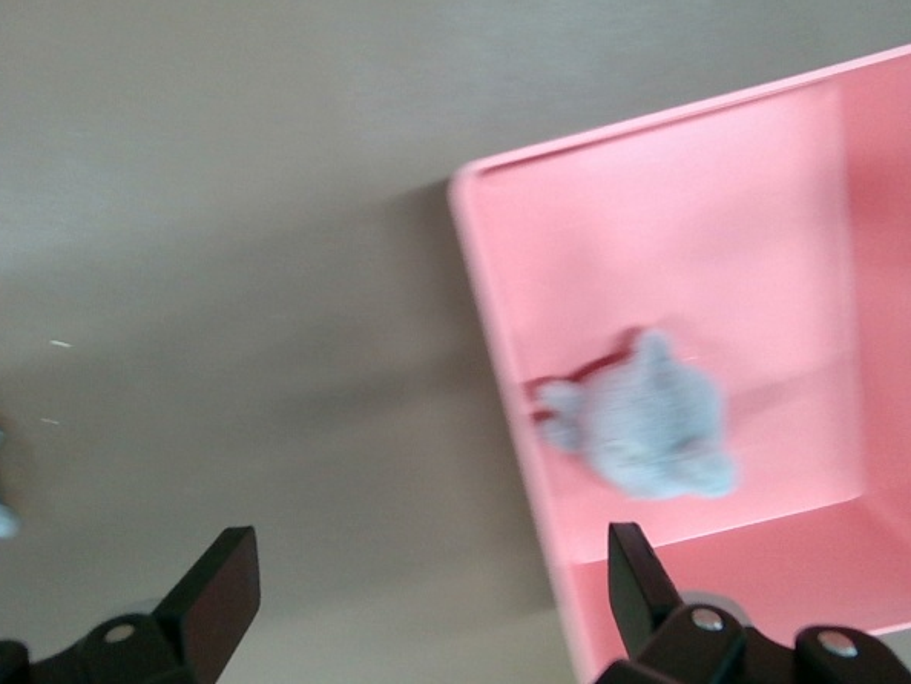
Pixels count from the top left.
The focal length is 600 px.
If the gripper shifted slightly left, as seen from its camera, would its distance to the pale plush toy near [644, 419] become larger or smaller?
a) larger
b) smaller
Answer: a
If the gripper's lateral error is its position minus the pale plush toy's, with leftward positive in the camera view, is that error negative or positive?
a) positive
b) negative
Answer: a
